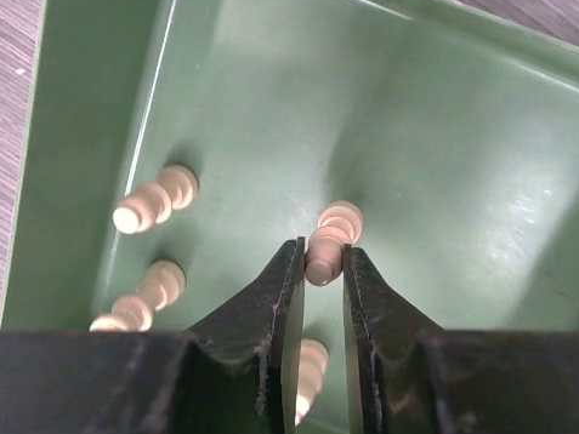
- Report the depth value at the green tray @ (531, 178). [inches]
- 6.7in.
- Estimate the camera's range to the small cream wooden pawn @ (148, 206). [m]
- 0.157m.
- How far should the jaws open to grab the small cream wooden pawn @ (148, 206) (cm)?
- 1.4cm.
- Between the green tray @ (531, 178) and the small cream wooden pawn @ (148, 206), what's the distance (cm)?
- 13.3cm.
